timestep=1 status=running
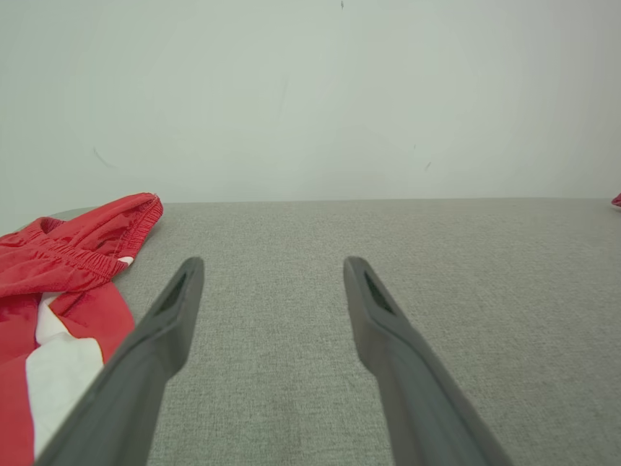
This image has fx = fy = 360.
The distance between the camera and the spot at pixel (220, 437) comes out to seven inches.
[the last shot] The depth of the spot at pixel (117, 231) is twelve inches.
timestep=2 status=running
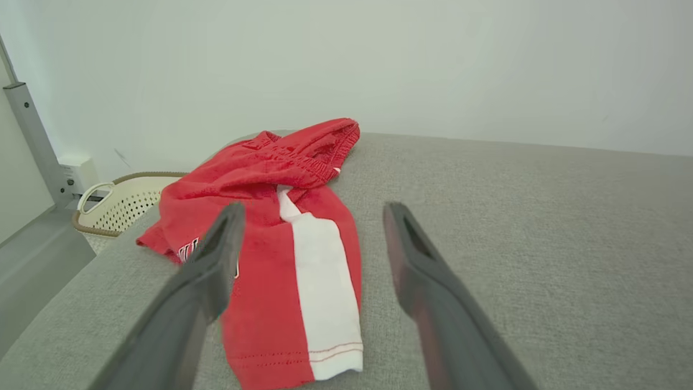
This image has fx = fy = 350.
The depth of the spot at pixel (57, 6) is twenty-four inches.
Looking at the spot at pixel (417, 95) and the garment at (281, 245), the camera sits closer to the garment at (281, 245).
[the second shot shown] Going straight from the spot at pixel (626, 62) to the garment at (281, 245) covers twenty-five inches.
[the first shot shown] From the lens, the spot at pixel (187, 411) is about seven inches away.
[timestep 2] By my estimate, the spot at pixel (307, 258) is nine inches from the camera.
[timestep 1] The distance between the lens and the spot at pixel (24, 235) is eleven inches.
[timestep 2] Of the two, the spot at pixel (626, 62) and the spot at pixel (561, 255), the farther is the spot at pixel (626, 62).
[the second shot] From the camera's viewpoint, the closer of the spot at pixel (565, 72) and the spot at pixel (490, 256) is the spot at pixel (490, 256).
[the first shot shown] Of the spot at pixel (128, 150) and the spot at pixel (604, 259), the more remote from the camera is the spot at pixel (128, 150).
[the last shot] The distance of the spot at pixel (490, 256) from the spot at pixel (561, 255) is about two inches.
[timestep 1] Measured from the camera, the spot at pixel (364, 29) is twenty-one inches away.
